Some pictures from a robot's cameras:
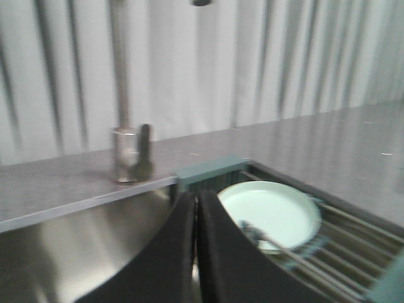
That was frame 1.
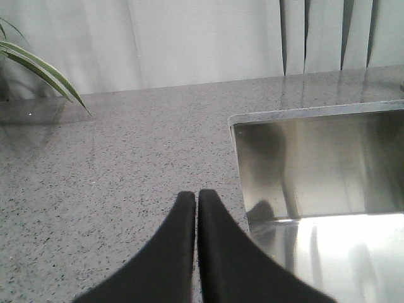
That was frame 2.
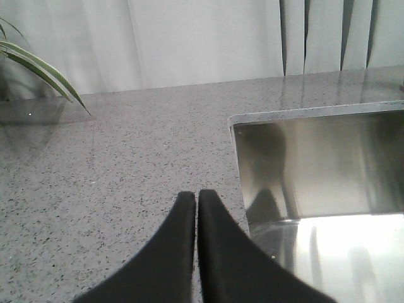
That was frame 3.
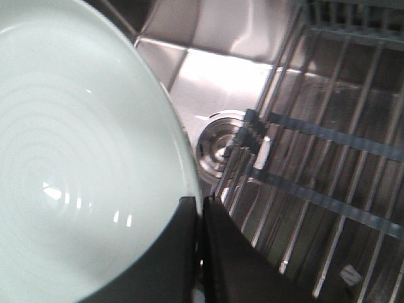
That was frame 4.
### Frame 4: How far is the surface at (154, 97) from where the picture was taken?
13.7 centimetres

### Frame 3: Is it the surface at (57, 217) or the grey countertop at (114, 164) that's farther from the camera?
the grey countertop at (114, 164)

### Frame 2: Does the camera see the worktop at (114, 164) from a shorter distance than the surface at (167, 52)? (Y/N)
Y

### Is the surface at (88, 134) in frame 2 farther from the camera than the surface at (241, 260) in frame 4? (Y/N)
Y

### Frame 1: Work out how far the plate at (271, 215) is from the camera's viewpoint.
57.6 centimetres

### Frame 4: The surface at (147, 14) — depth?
55.3 centimetres

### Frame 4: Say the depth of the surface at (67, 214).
16.9 centimetres

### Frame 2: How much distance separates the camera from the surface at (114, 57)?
59.3 centimetres

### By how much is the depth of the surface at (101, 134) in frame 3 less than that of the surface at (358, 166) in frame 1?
27.0 centimetres

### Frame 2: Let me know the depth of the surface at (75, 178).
34.4 centimetres

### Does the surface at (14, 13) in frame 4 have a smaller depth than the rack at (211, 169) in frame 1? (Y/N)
Y

